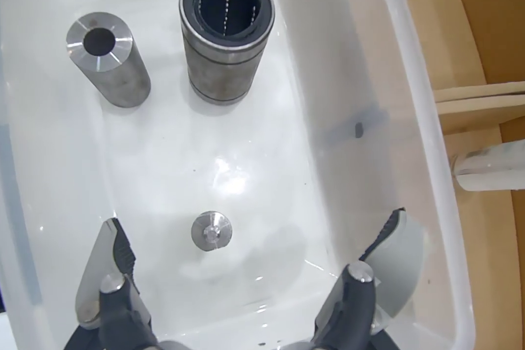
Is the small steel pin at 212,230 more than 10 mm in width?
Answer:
yes
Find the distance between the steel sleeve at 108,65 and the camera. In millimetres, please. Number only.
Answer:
132
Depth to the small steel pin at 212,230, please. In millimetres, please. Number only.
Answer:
141
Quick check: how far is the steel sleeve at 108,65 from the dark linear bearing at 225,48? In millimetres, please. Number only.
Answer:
69
